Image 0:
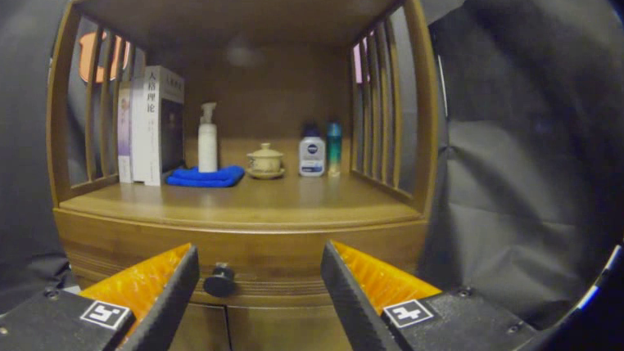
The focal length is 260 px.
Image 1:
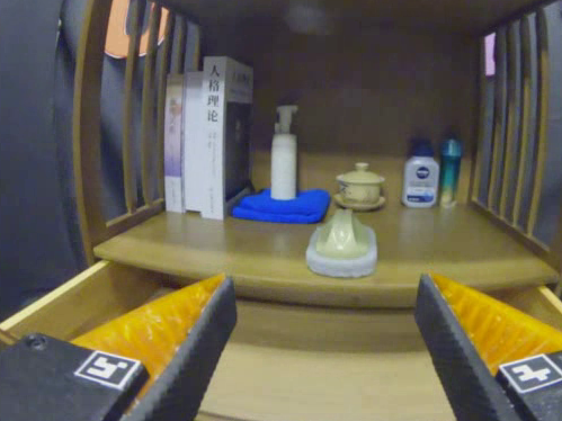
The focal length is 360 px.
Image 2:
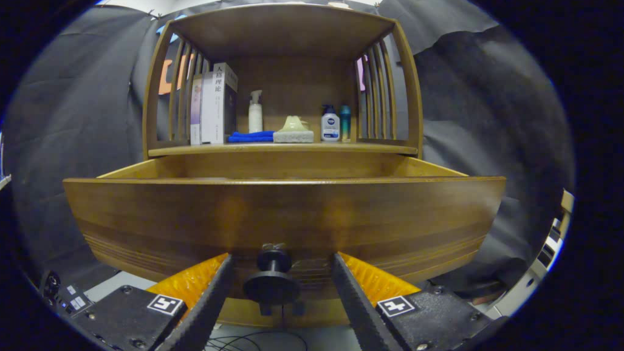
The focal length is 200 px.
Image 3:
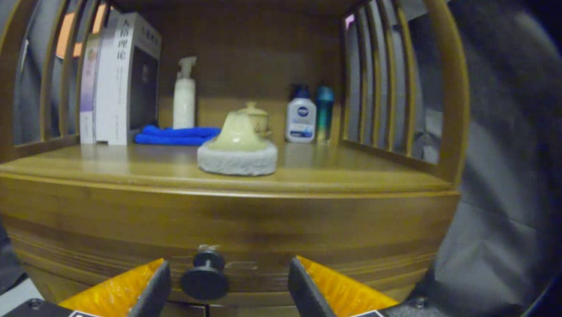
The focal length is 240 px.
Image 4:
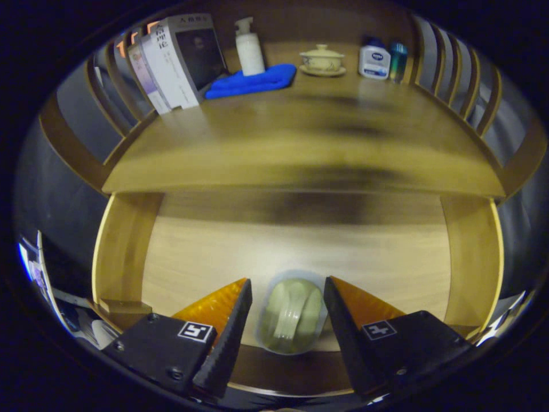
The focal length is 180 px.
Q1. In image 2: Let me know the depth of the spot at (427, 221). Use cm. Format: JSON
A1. {"estimate_cm": 15.6}

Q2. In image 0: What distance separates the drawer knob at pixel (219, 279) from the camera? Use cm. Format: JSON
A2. {"estimate_cm": 26.5}

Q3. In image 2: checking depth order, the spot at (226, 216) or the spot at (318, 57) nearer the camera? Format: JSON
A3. {"estimate": "spot at (226, 216)"}

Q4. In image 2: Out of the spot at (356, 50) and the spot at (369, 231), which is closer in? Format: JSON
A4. {"estimate": "spot at (369, 231)"}

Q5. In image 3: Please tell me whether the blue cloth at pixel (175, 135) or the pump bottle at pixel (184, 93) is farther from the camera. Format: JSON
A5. {"estimate": "pump bottle"}

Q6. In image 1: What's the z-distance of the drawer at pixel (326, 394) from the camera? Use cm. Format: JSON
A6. {"estimate_cm": 31.2}

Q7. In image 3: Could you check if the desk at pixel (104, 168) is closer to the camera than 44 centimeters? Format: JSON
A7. {"estimate": true}

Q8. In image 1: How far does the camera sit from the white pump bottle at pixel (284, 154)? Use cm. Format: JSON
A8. {"estimate_cm": 62.1}

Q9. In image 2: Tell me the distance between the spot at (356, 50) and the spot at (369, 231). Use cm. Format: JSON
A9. {"estimate_cm": 66.0}

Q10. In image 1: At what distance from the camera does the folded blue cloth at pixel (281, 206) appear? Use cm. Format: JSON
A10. {"estimate_cm": 55.1}

